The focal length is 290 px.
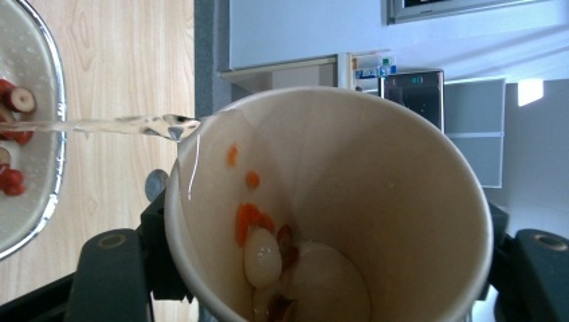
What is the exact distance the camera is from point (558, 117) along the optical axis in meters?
1.86

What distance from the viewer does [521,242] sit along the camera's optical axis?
0.06 m

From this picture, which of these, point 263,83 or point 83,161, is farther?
point 263,83

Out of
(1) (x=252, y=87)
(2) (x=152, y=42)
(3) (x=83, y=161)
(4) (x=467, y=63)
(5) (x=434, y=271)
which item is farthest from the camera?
(1) (x=252, y=87)

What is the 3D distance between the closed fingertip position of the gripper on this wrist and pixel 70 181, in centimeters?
28.8

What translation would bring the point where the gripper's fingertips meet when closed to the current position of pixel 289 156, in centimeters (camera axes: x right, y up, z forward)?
(-0.7, 0.8, 0.2)

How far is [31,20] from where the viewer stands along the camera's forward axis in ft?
0.50

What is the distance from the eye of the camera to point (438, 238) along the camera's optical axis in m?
0.08

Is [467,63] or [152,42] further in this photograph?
[467,63]

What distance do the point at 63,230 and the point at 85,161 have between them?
0.07 metres

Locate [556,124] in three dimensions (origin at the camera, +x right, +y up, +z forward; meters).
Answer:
(1.759, 0.237, 1.869)

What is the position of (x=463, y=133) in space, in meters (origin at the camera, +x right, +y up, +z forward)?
(1.172, 0.178, 1.887)

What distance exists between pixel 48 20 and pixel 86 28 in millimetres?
38

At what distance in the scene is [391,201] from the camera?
0.10 m

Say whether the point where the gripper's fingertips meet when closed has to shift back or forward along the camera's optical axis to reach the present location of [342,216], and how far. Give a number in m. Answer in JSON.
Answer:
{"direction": "forward", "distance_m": 0.020}

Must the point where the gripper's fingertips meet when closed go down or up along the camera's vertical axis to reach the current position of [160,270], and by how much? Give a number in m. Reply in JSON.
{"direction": "down", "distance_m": 0.021}

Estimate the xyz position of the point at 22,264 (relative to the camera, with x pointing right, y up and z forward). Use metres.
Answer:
(-0.229, -0.091, 0.254)

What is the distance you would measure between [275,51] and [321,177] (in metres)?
1.52

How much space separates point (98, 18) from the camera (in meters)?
0.32

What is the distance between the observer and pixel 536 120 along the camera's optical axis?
1919 millimetres

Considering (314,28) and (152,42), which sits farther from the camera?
(314,28)

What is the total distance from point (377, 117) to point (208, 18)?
1702 mm

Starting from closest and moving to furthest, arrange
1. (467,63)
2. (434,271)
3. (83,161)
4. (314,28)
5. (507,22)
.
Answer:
(434,271) < (83,161) < (507,22) < (314,28) < (467,63)

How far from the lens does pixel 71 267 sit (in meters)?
0.29

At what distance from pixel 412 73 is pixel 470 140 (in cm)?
62.1

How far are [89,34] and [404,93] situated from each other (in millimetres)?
1697

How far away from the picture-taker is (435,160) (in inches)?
3.29
